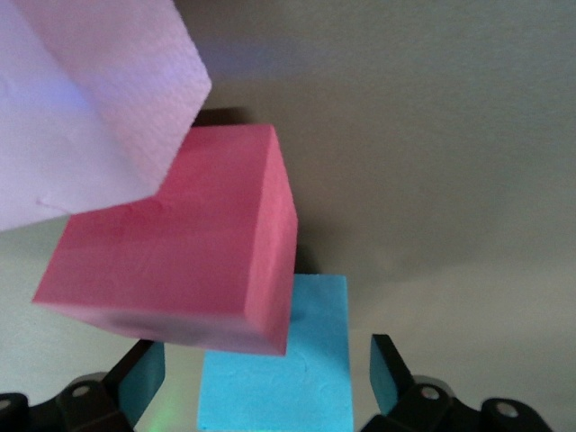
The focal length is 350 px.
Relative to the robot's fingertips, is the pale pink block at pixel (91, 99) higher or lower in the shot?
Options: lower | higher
higher
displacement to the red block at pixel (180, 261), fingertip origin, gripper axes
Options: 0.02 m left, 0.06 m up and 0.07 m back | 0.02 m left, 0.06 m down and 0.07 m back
0.02 m left, 0.06 m up and 0.07 m back
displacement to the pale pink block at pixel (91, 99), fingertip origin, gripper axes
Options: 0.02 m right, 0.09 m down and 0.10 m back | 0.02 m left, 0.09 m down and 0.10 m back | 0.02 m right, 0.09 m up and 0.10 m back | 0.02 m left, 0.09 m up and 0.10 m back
0.02 m left, 0.09 m up and 0.10 m back
